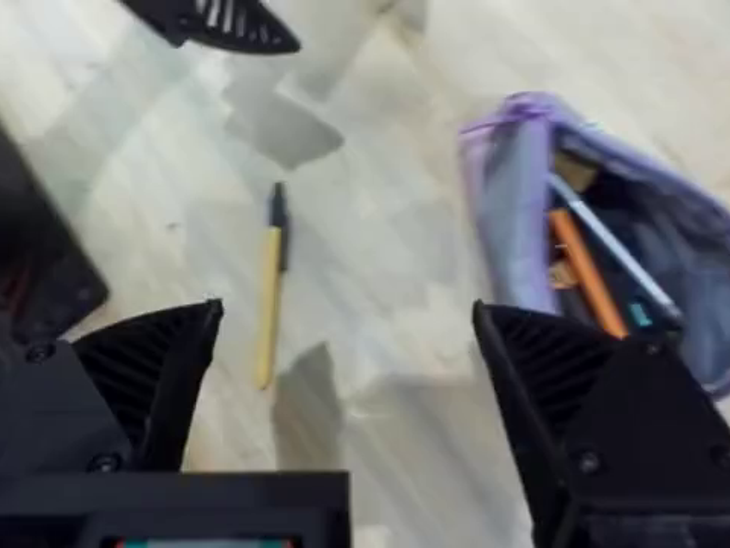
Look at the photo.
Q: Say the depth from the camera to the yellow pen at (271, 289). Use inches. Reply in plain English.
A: The range from the camera to the yellow pen at (271, 289) is 15.6 in.
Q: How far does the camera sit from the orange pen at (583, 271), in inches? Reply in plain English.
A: Measured from the camera, the orange pen at (583, 271) is 13.8 in away.
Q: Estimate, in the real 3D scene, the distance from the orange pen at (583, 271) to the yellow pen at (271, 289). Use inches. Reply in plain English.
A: The 3D distance between the orange pen at (583, 271) and the yellow pen at (271, 289) comes to 8.2 in.
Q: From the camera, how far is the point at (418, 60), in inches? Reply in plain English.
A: The camera sees the point at (418, 60) at a depth of 16.3 in.
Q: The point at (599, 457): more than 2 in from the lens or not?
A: Yes.
